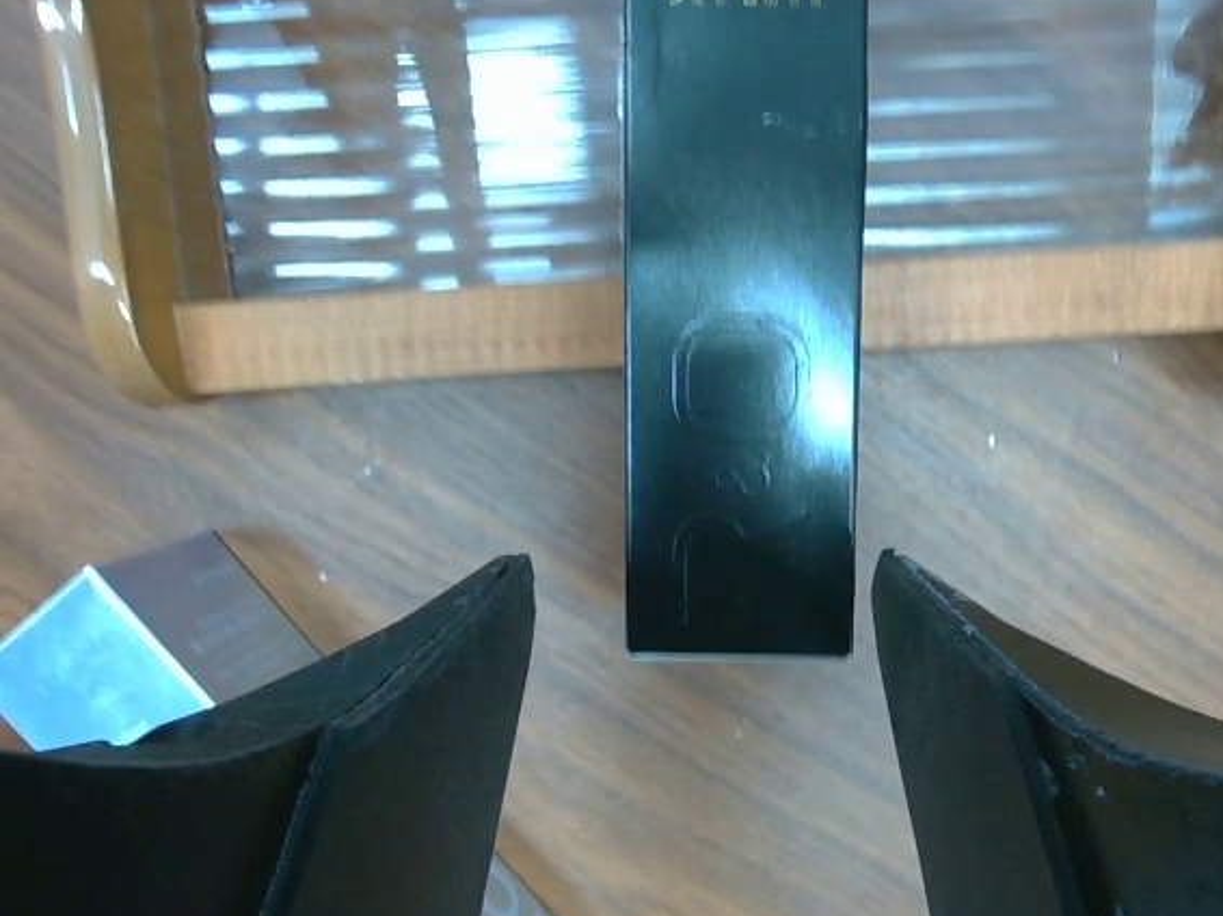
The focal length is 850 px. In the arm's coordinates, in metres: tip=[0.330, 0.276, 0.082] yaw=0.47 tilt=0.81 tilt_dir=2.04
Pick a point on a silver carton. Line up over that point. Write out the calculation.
Silver carton: pixel (98, 640)
Spot straight below the gripper: (700, 573)
Error right in the picture ~ -0.127 m
Error up in the picture ~ -0.020 m
Picture right, in the arm's axes = (cos(yaw), sin(yaw)) = (cos(0.47), sin(0.47)) = (0.892, 0.453)
Picture up, in the arm's axes = (-sin(yaw), cos(yaw)) = (-0.453, 0.892)
Move = error right * picture right + error up * picture up = -0.127 * (0.892, 0.453) + (-0.020) * (-0.453, 0.892) = (-0.104, -0.075) m
Target = tip + move = (0.330, 0.276) + (-0.104, -0.075) = (0.226, 0.201) m
Length of the move = sqrt((-0.104)**2 + (-0.075)**2) = 0.128 m
Lined up to begin with (within 0.02 m)? 0.128 >= 0.02, so no
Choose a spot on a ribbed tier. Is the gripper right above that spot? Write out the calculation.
Ribbed tier: pixel (435, 156)
Spot straight below the gripper: (700, 573)
Error right in the picture ~ -0.064 m
Error up in the picture ~ 0.090 m
Picture right, in the arm's axes = (cos(yaw), sin(yaw)) = (cos(0.47), sin(0.47)) = (0.892, 0.453)
Picture up, in the arm's axes = (-sin(yaw), cos(yaw)) = (-0.453, 0.892)
Move = error right * picture right + error up * picture up = -0.064 * (0.892, 0.453) + 0.090 * (-0.453, 0.892) = (-0.098, 0.051) m
Target = tip + move = (0.330, 0.276) + (-0.098, 0.051) = (0.232, 0.327) m
Length of the move = sqrt((-0.098)**2 + 0.051**2) = 0.110 m
Lined up (within 0.02 m)? 0.110 >= 0.02, so no
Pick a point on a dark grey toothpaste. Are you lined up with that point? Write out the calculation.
Dark grey toothpaste: pixel (746, 307)
Spot straight below the gripper: (700, 573)
Error right in the picture ~ 0.007 m
Error up in the picture ~ 0.046 m
Picture right, in the arm's axes = (cos(yaw), sin(yaw)) = (cos(0.47), sin(0.47)) = (0.892, 0.453)
Picture up, in the arm's axes = (-sin(yaw), cos(yaw)) = (-0.453, 0.892)
Move = error right * picture right + error up * picture up = 0.007 * (0.892, 0.453) + 0.046 * (-0.453, 0.892) = (-0.015, 0.044) m
Target = tip + move = (0.330, 0.276) + (-0.015, 0.044) = (0.315, 0.320) m
Length of the move = sqrt((-0.015)**2 + 0.044**2) = 0.046 m
Lined up (within 0.02 m)? 0.046 >= 0.02, so no
